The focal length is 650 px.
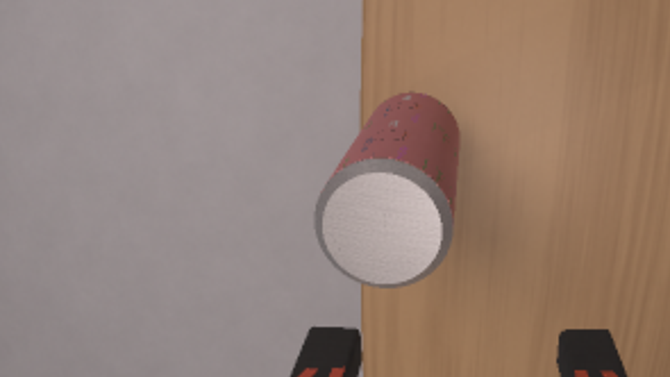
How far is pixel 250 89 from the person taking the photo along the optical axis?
1.011 meters

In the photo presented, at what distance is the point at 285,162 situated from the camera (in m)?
1.040

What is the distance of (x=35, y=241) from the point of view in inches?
47.55

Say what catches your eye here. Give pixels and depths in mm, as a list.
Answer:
- can (394, 194): 233 mm

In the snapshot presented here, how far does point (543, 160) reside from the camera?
0.351 m

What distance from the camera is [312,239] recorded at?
1.077m
